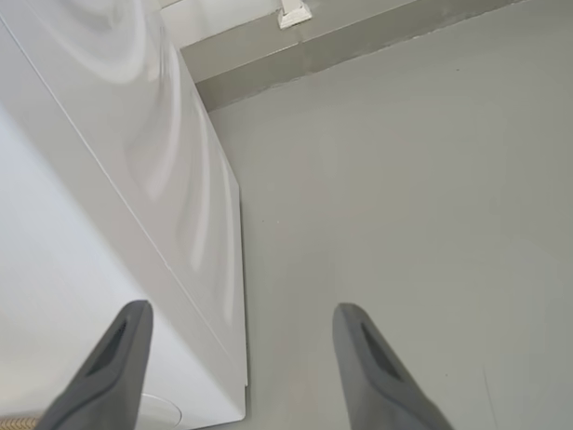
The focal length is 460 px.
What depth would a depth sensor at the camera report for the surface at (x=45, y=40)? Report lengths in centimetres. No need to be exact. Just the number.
26
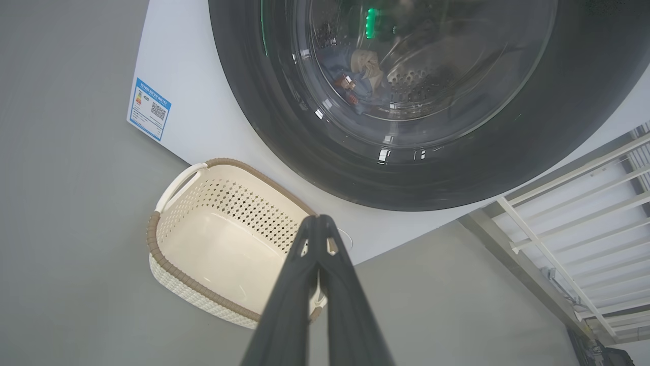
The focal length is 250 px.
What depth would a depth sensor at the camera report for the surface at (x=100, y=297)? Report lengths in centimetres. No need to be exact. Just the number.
32
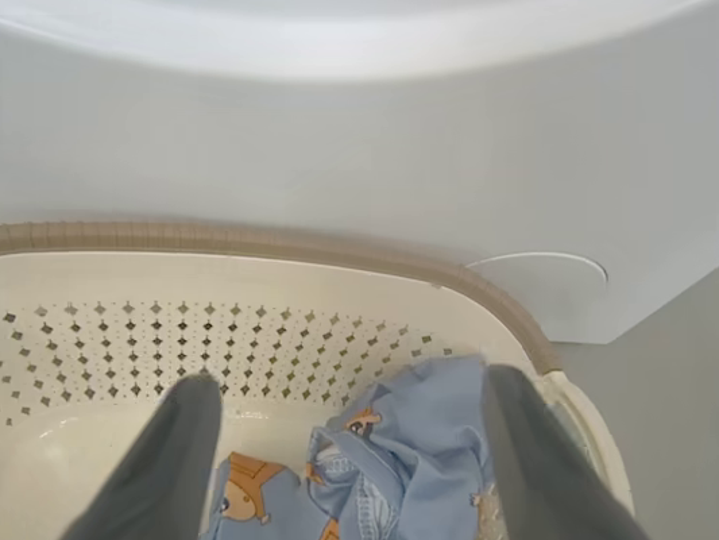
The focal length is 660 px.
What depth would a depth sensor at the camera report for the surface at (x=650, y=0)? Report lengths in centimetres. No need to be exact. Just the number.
22
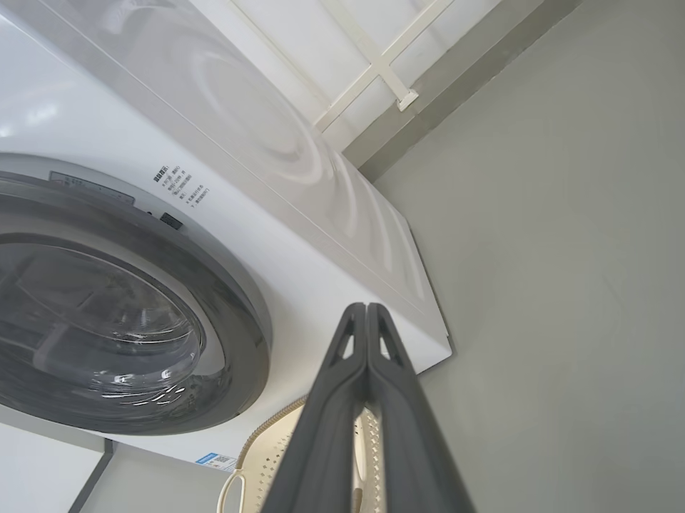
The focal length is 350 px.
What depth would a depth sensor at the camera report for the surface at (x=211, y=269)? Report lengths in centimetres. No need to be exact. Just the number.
35
